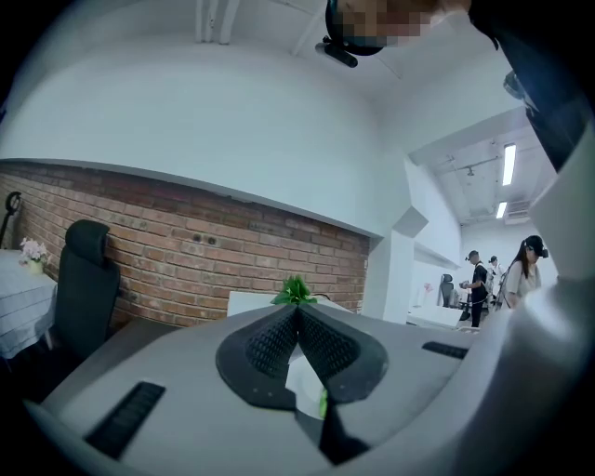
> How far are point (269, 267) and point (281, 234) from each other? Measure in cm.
18.0 centimetres
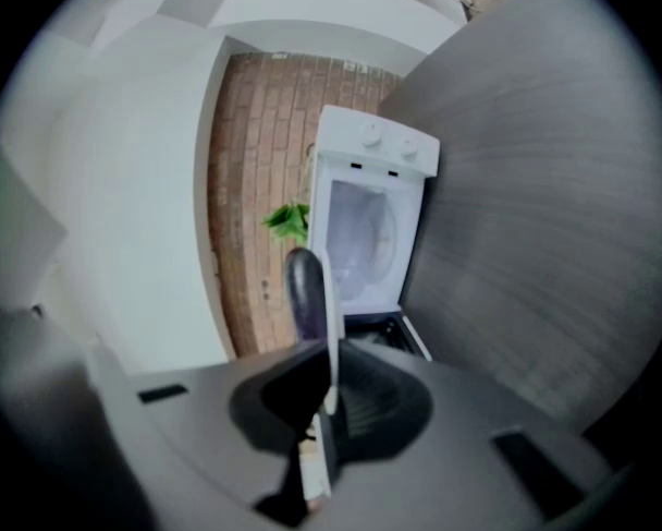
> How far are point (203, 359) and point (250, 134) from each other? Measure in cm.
111.5 centimetres
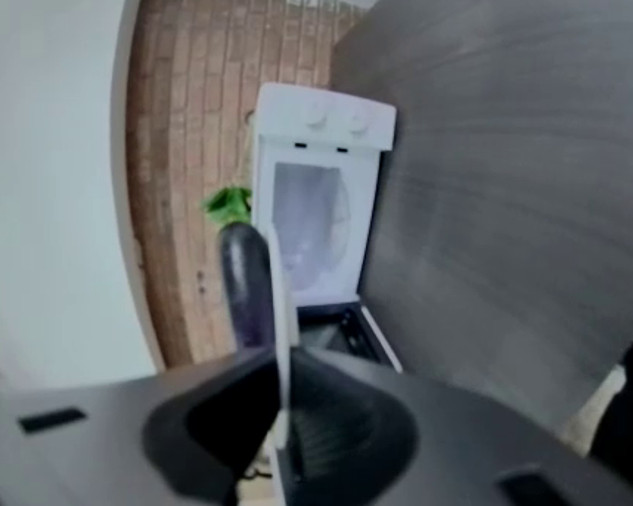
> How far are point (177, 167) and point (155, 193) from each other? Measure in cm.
12.0 centimetres
